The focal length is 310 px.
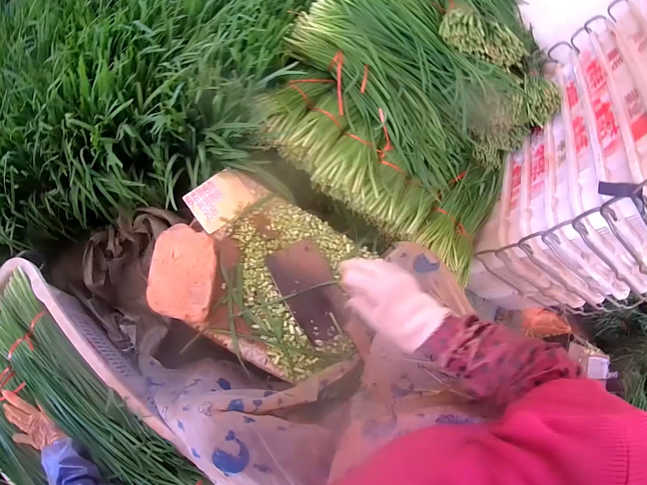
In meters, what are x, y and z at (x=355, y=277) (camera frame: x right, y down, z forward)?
(0.043, 0.048, 0.419)

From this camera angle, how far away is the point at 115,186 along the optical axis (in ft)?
1.69

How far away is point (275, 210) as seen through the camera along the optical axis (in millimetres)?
621

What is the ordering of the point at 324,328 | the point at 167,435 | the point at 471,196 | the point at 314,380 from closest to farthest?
the point at 167,435
the point at 314,380
the point at 324,328
the point at 471,196

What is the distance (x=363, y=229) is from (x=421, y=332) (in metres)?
0.41

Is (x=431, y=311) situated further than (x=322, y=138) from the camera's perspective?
No

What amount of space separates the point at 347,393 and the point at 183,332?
0.41 meters

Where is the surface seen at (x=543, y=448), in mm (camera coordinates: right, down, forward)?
(133, 135, 125)

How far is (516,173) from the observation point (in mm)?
760

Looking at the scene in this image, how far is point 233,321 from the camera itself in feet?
1.77

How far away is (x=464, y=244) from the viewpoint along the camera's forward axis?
77.2cm

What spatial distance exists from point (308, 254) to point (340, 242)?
2.79 inches

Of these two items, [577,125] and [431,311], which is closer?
[431,311]

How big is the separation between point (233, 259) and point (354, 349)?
289 mm

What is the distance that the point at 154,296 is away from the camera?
0.47 metres

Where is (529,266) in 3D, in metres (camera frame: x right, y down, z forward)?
(0.535, 0.074, 0.682)

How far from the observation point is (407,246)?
0.55 meters

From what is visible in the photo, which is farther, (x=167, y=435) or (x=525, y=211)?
(x=525, y=211)

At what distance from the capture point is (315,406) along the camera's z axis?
51.6 cm

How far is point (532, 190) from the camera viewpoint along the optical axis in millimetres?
648

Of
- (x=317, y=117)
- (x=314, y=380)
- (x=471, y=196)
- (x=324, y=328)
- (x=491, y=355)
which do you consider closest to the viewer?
(x=491, y=355)

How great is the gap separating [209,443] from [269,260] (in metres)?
0.36

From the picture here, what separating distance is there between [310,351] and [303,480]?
0.26 metres
